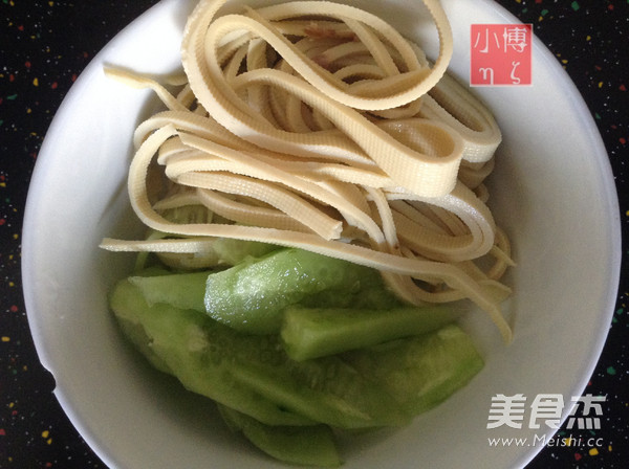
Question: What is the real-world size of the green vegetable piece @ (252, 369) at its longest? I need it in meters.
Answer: around 0.090 meters

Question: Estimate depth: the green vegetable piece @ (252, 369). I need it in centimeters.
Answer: around 25.8 centimeters

